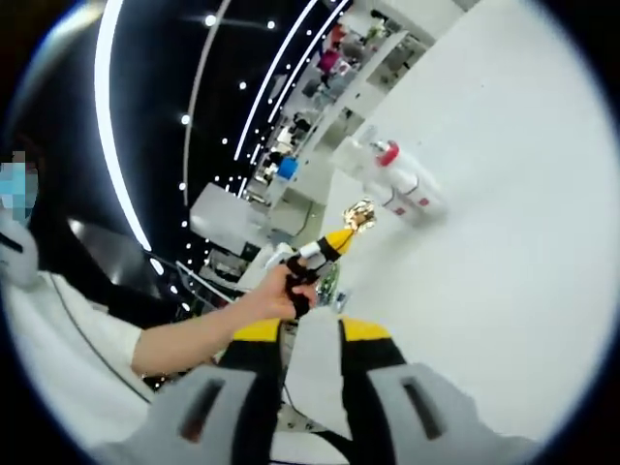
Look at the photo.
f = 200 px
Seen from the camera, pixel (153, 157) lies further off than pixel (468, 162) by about 2.0 metres.
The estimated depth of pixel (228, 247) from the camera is 4.7 metres.
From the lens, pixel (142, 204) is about 2.5 metres away.
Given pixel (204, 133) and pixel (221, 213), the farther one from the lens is pixel (221, 213).
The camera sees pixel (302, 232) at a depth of 3.8 metres.
